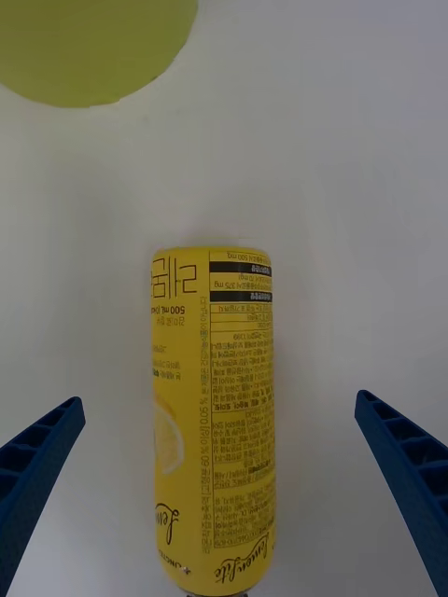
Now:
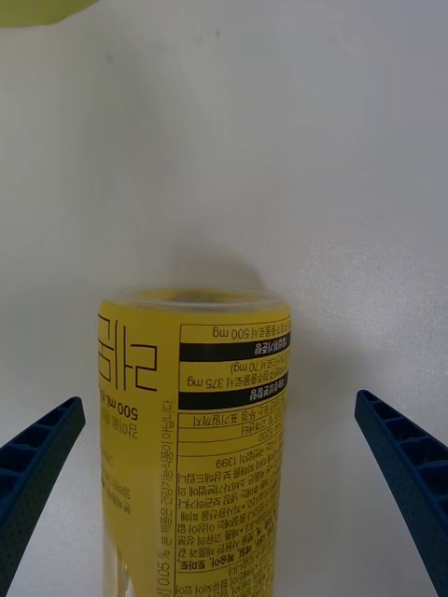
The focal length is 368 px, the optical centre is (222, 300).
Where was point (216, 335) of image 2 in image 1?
[229, 256]
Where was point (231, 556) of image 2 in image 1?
[246, 403]
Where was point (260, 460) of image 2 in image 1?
[260, 341]
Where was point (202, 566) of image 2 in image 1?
[228, 407]
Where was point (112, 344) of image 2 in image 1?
[166, 271]
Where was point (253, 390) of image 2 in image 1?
[252, 292]
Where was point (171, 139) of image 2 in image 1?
[185, 169]
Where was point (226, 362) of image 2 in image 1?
[236, 273]
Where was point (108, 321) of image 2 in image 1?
[163, 259]
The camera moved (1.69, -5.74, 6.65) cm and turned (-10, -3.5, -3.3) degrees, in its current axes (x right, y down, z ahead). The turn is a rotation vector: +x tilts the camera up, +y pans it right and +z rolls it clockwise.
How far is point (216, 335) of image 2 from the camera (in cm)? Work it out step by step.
In image 1: (229, 256)
Lens distortion: small
With the camera's turn undone = (229, 256) rotated by (10, 3.5, 3.3) degrees = (257, 190)
Shift in y = 190 - 335 = -145 px
Pixels from centre = 190 - 300 = -110 px
Depth = (focal length × move down - pixels from centre × move ahead) / shift = (368 × (-5.74) - (-110) × 6.65) / (-145) = (-2112.32 - (-731.5)) / (-145) = -1380.82 / (-145) = 9.5 cm
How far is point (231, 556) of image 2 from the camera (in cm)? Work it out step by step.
In image 1: (246, 403)
Lens distortion: small
With the camera's turn undone = (246, 403) rotated by (10, 3.5, 3.3) degrees = (264, 338)
Shift in y = 338 - 556 = -218 px
Pixels from centre = 338 - 300 = 38 px
Depth = (focal length × move down - pixels from centre × move ahead) / shift = (368 × (-5.74) - 38 × 6.65) / (-218) = (-2112.32 - 252.7) / (-218) = -2365.02 / (-218) = 10.8 cm
